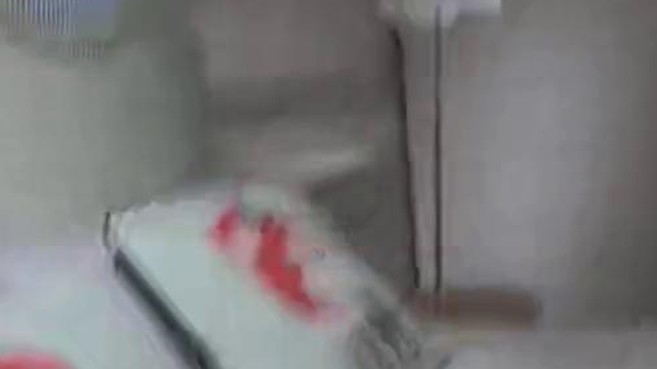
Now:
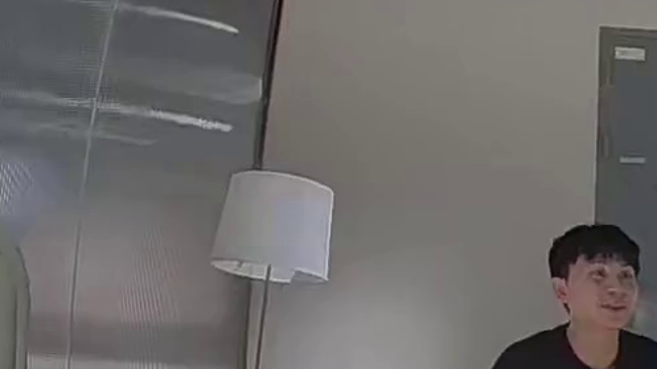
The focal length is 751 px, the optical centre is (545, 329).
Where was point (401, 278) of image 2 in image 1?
out of view
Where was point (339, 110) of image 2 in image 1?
out of view
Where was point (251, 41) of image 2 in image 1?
out of view
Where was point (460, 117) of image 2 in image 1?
out of view
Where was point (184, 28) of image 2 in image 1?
out of view
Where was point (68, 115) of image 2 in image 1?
out of view
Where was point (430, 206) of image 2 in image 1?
out of view
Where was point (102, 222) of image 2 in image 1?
out of view
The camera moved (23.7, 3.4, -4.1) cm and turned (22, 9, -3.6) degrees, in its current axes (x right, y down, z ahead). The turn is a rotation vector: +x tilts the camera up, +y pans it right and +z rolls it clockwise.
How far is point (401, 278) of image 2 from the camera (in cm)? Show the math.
Match in image 1: out of view, so can't triangulate
Depth by eye ≈ 287.3 cm
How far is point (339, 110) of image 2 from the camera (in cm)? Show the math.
Match in image 1: out of view, so can't triangulate
Depth by eye ≈ 292.3 cm
